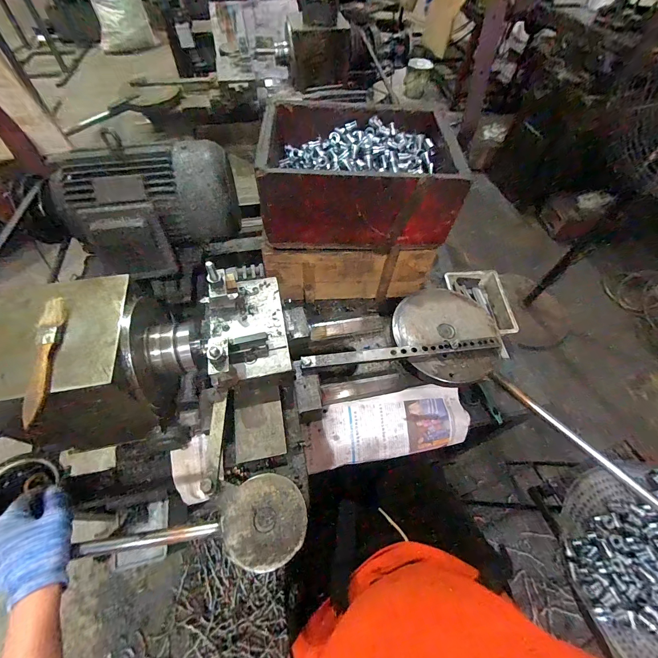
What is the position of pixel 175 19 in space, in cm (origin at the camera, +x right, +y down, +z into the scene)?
(-97.1, -195.5, 201.5)

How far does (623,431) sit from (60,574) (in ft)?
6.480

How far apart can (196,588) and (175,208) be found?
114.5 centimetres

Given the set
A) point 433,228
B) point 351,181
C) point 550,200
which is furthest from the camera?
point 550,200

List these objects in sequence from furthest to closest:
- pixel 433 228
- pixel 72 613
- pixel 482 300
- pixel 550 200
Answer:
1. pixel 550 200
2. pixel 72 613
3. pixel 482 300
4. pixel 433 228

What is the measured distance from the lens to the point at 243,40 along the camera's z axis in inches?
84.24

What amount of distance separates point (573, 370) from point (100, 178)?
6.365ft

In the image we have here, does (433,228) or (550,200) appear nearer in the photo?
(433,228)

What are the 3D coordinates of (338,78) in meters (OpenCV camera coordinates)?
(0.030, -0.805, 1.024)

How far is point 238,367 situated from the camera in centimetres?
45.4

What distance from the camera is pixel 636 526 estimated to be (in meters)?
0.582

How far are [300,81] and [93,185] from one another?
808mm

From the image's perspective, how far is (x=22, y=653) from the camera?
0.296 metres

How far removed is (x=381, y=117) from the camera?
62.7 centimetres

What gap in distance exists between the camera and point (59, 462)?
0.518 meters

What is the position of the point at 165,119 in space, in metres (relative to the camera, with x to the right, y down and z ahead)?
(-0.558, -0.715, 1.088)

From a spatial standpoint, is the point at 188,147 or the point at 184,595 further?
the point at 184,595

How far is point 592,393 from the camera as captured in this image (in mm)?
1527

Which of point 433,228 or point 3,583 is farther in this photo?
point 433,228

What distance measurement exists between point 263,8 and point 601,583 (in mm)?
3056

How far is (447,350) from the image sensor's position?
0.525 meters

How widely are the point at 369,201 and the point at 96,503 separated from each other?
70.1cm

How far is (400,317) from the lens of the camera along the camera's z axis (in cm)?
57.4
